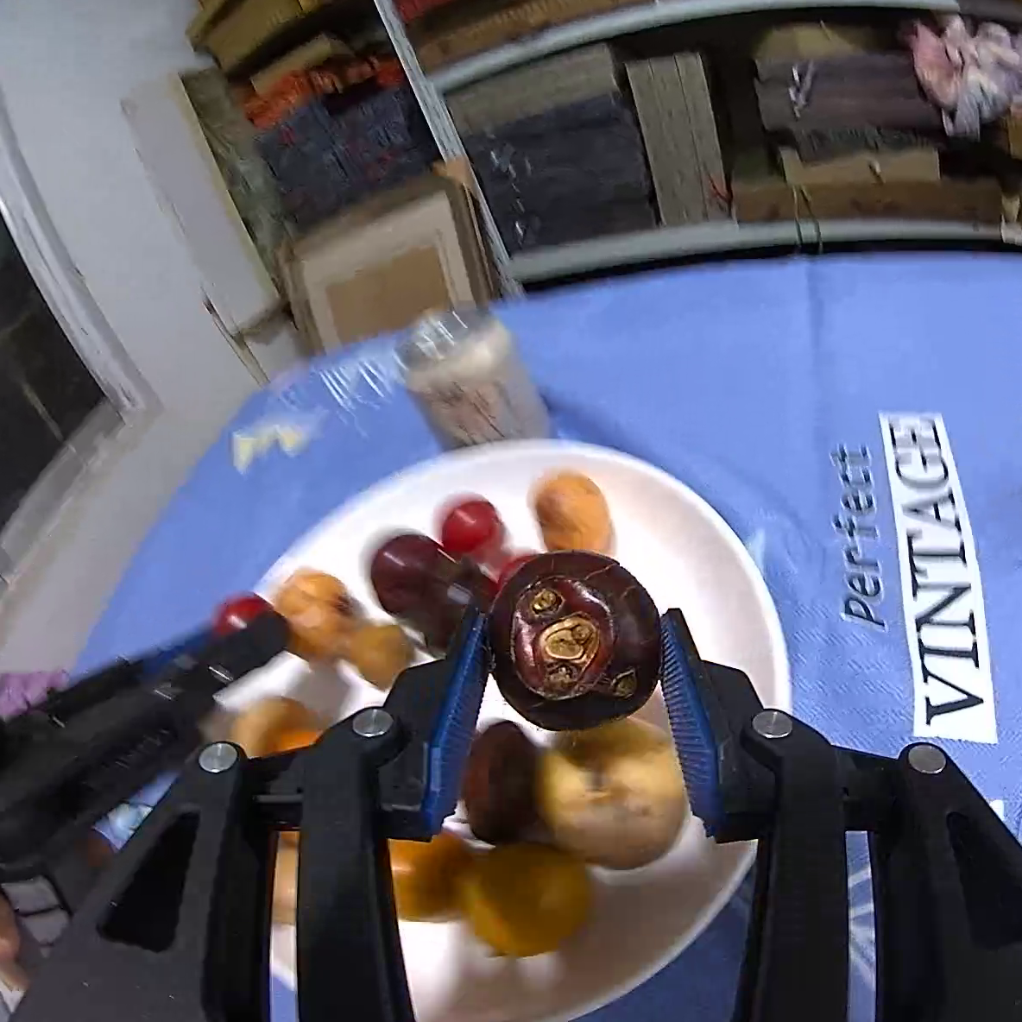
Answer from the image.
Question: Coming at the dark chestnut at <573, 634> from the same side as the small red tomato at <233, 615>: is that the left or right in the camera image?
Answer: left

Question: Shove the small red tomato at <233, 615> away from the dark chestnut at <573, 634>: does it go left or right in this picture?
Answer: left

